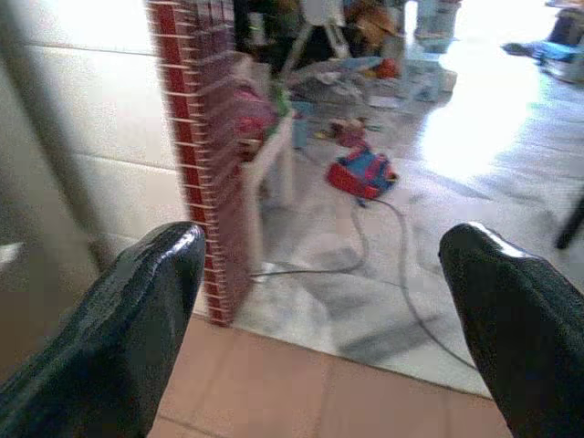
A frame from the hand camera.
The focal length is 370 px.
Judging by eye, the spot at pixel (228, 307) is 96 cm from the camera.
The extra depth of the spot at pixel (427, 318) over the spot at pixel (521, 261) is 94 cm.
Seen from the camera, the spot at pixel (81, 47) lies at a depth of 67 cm.
The distance from the camera to the spot at pixel (167, 36) is 60 cm.
Of the spot at pixel (140, 419) and the spot at pixel (225, 335), the more distant from the viewpoint is the spot at pixel (225, 335).
In the real scene, the spot at pixel (167, 36) and the spot at pixel (427, 318) are separated by 91 cm, point to point.
